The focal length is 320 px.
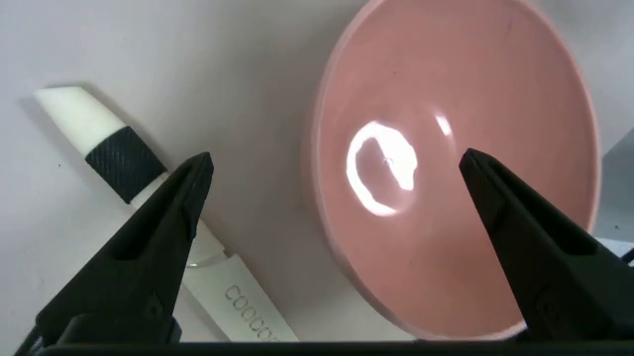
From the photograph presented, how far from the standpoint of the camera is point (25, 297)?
0.141 metres

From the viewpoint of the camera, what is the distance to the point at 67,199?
146 mm

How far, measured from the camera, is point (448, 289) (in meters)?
0.160

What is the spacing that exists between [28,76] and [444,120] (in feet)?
0.686

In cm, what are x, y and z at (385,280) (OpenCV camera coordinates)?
(3.4, 4.7, 15.8)

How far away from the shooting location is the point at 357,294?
197 millimetres

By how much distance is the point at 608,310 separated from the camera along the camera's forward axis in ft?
0.219

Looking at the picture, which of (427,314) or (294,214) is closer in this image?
(427,314)

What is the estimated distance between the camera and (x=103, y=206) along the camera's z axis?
0.494 feet

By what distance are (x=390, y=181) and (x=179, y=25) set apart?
0.142 m

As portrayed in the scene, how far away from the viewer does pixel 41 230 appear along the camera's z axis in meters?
0.143

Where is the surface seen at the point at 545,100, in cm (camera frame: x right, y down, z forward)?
(11.6, -4.3, 16.2)

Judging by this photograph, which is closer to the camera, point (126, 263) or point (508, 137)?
point (126, 263)

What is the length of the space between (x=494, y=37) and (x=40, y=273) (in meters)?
0.236

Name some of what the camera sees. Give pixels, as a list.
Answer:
- bowl (463, 145)
- black band (109, 148)

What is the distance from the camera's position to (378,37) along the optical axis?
148 millimetres

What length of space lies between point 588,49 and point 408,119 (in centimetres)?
22.1

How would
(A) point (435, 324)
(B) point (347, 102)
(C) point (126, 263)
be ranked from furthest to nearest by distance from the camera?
(B) point (347, 102) → (A) point (435, 324) → (C) point (126, 263)
